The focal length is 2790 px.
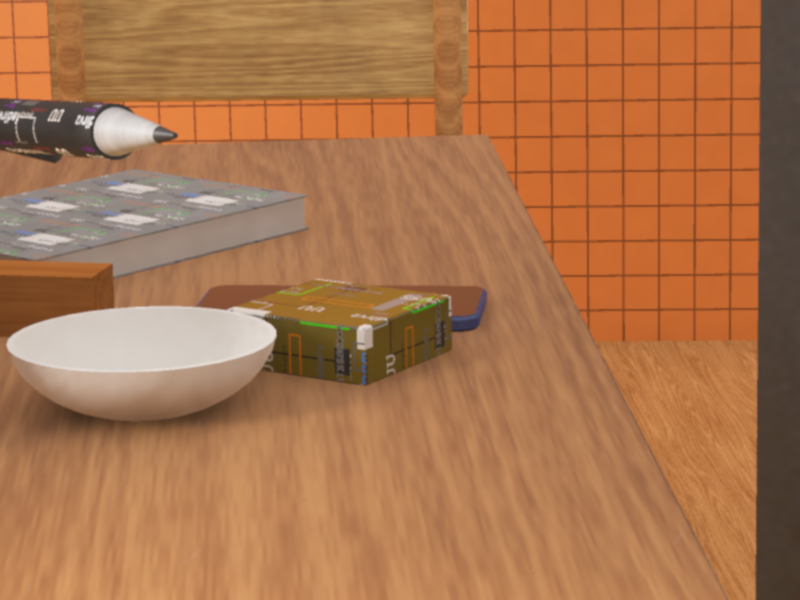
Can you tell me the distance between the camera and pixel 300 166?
1.895 m

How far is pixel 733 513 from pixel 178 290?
1817mm

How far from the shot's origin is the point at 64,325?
1.341m

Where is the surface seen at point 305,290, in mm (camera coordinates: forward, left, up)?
(1406, 48, 5)

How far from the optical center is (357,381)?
133.4cm

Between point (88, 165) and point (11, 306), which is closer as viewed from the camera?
point (11, 306)

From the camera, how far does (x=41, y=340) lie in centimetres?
132.8

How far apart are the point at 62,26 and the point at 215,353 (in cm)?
150.2

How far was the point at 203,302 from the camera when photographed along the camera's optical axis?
4.835 feet

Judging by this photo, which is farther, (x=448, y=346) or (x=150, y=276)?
(x=150, y=276)

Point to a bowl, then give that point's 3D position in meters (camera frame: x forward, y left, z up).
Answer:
(142, 350), at (1.352, 0.125, -0.024)

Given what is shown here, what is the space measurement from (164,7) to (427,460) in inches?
64.76

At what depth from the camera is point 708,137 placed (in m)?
3.995

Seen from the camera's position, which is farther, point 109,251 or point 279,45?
point 279,45

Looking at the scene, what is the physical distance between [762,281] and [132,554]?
3.333 feet

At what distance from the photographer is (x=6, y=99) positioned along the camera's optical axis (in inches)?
33.00

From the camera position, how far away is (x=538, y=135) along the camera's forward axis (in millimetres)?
4007

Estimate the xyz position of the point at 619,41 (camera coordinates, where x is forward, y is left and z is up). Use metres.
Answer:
(3.970, -0.312, 0.367)
